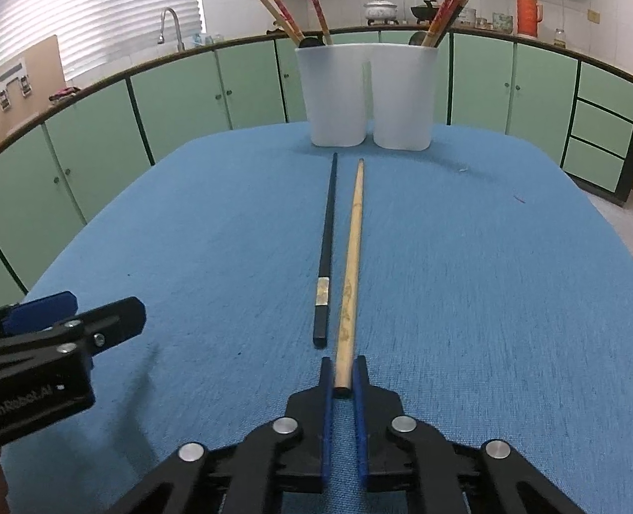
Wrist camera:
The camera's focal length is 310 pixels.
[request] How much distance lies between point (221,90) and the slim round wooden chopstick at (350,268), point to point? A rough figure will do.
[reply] 1.63 m
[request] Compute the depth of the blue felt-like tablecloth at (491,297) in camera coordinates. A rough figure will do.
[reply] Depth: 0.14 m.
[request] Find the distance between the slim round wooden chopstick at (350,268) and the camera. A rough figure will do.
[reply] Maybe 0.17 m.
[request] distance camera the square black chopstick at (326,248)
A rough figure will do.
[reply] That's 0.19 m.
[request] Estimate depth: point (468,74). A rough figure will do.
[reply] Depth: 1.35 m.
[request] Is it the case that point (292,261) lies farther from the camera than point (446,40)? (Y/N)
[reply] N.
